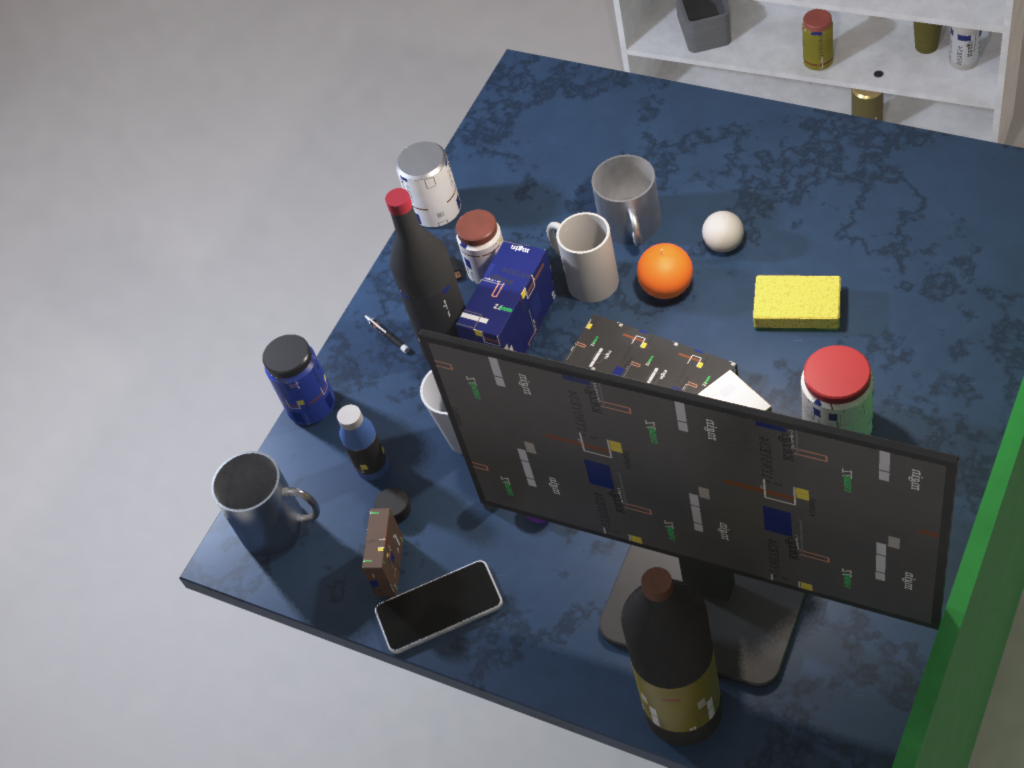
<question>Please report the distance between the lens and the phone at <438, 606>. Use feet.</question>
<answer>6.1 feet</answer>
<question>what depth is the spot at pixel <138, 85> at
Use feet.</question>
<answer>12.6 feet</answer>
<question>how far away is the spot at pixel <430, 554> from the camera in this shot
Use feet.</question>
<answer>6.3 feet</answer>
<question>Compared with the bottle at <422, 271>, is the monitor at <705, 495> closer to the camera?</question>
<answer>Yes</answer>
